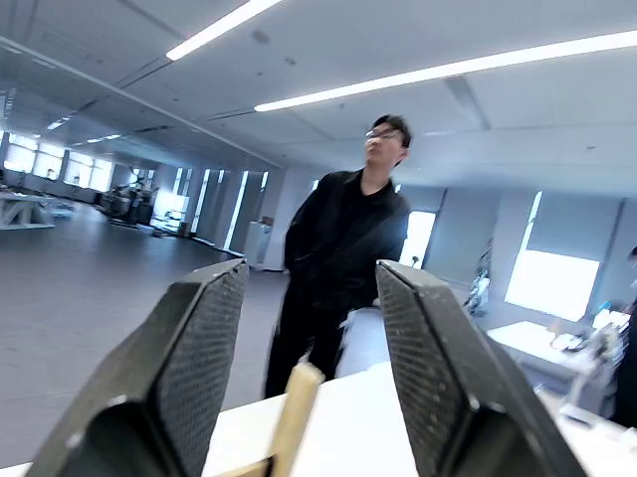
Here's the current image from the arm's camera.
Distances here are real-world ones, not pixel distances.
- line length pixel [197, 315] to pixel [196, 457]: 30 millimeters.
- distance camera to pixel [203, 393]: 69 millimeters.
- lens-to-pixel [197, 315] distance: 67 millimeters.
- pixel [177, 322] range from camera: 63 millimeters.
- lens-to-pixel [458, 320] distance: 63 millimeters.
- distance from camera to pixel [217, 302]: 77 millimeters.
